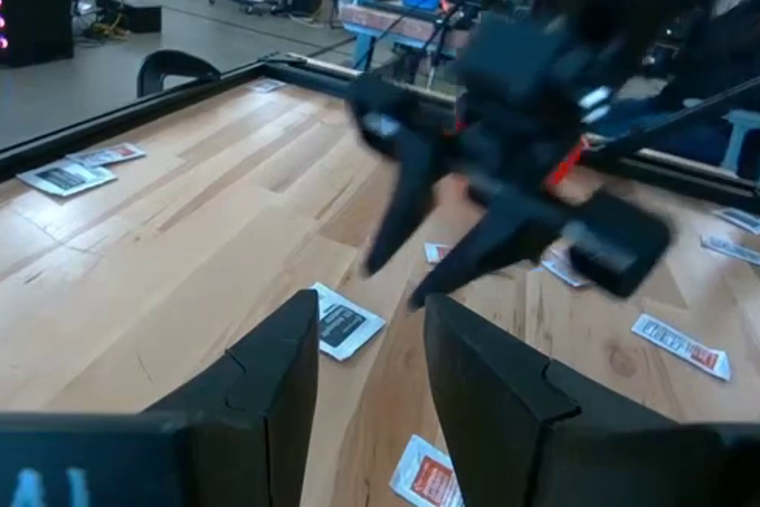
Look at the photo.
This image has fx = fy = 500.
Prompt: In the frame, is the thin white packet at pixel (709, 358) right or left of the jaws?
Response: right

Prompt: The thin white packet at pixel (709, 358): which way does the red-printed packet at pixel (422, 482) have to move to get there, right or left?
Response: right

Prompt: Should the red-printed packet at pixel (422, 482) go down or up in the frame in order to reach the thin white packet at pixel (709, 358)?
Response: up

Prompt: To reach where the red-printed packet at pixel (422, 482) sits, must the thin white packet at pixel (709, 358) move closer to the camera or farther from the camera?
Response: closer

